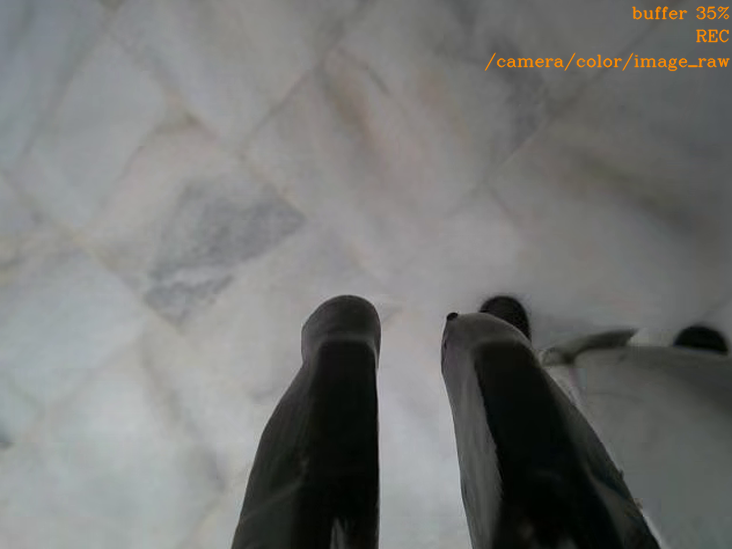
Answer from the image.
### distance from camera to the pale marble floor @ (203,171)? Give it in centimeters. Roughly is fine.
About 67 cm

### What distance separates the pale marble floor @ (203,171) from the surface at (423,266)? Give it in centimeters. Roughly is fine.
About 34 cm

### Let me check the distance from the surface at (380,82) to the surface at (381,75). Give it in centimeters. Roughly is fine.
About 1 cm

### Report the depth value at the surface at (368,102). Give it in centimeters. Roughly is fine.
About 63 cm

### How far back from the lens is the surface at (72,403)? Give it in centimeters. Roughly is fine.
About 70 cm

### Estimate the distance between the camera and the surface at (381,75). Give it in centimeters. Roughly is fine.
About 63 cm

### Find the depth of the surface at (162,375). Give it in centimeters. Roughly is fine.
About 69 cm

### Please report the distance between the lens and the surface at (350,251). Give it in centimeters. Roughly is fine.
About 64 cm

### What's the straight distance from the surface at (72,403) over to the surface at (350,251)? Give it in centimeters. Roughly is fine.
About 48 cm

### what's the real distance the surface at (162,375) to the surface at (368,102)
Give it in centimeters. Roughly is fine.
About 49 cm

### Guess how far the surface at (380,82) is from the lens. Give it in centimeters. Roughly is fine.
About 63 cm

